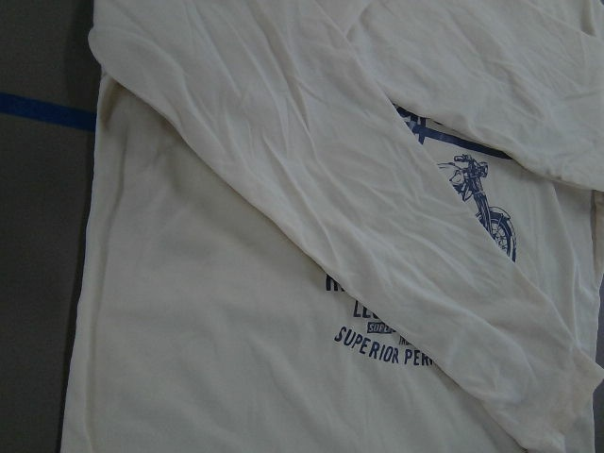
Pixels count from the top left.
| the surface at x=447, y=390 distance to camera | 0.30 metres |
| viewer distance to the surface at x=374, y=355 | 0.28 metres |
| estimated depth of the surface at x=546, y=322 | 0.34 metres |
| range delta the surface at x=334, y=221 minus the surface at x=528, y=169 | -0.07 metres |
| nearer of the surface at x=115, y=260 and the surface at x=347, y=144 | The surface at x=115, y=260 |
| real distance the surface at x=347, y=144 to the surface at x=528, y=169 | 0.16 metres |
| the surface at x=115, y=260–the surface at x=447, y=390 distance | 0.23 metres |
